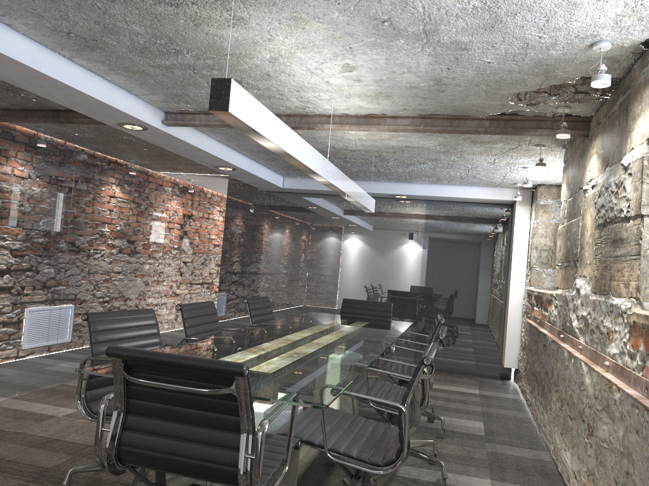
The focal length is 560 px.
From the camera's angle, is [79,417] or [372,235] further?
[372,235]

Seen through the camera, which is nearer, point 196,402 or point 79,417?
point 196,402

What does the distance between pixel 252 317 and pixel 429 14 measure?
8.71 feet

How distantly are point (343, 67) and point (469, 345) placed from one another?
452 centimetres

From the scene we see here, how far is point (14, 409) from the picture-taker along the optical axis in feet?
12.3

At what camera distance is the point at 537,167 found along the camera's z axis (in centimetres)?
414

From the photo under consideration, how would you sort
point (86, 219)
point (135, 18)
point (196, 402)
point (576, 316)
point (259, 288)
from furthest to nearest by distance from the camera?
point (259, 288)
point (86, 219)
point (576, 316)
point (135, 18)
point (196, 402)

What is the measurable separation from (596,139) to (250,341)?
220 centimetres

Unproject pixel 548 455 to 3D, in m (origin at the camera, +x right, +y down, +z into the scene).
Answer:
(1.49, 1.42, 3.73)

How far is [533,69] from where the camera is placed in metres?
2.66

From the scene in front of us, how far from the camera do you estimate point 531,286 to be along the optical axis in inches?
226

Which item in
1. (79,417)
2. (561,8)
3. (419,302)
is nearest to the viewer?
(561,8)

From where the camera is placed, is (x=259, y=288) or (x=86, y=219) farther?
(x=259, y=288)

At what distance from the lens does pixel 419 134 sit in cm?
412

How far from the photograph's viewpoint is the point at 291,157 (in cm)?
262

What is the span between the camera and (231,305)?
24.0ft

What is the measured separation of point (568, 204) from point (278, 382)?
2716 mm

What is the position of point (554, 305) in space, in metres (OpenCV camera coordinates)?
(1.66, 0.45, 4.06)

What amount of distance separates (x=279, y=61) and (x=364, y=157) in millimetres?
2383

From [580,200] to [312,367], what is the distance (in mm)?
2116

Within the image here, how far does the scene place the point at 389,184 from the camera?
21.3 feet

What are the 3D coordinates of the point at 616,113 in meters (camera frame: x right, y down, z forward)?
(1.42, -0.63, 2.73)

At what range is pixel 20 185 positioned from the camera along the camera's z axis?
399cm
